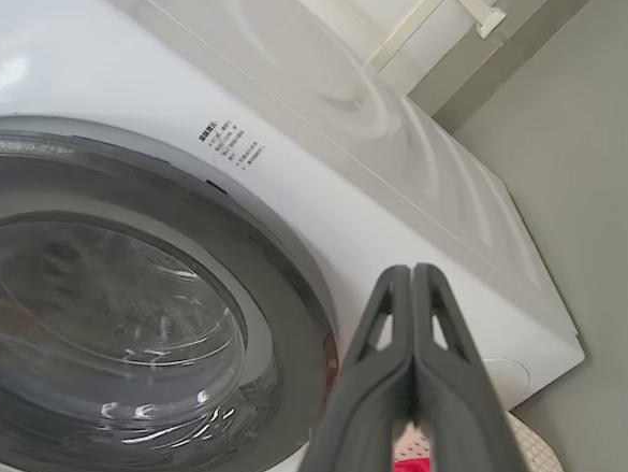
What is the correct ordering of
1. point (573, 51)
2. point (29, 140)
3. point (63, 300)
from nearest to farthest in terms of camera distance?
point (29, 140)
point (63, 300)
point (573, 51)

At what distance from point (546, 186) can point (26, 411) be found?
2.437ft

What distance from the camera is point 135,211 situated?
43.8 cm

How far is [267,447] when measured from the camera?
60.4 cm

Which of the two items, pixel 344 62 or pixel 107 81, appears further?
pixel 344 62

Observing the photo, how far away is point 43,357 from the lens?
0.636 metres

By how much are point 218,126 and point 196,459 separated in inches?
15.68

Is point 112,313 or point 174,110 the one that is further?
point 112,313

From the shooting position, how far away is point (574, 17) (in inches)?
39.28

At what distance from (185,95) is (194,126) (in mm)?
26

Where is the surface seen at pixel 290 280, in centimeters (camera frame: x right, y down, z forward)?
(-1.9, 3.7, 45.5)

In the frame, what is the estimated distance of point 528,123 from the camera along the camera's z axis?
92.6cm

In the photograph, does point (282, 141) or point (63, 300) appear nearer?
point (282, 141)

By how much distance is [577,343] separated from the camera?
544 mm

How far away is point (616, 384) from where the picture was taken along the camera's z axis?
517 millimetres

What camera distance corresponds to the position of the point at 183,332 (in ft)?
1.986

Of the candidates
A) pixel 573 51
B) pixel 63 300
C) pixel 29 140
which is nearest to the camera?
pixel 29 140

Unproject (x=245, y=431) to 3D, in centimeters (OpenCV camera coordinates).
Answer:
(-7.2, 20.9, 59.8)

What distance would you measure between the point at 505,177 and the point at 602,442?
0.506 m

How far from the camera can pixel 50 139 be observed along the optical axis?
1.321 ft

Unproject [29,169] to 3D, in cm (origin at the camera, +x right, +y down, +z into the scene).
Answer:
(-20.9, -5.0, 41.5)

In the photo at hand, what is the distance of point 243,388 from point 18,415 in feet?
0.831

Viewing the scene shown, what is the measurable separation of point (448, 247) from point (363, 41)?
82.8cm
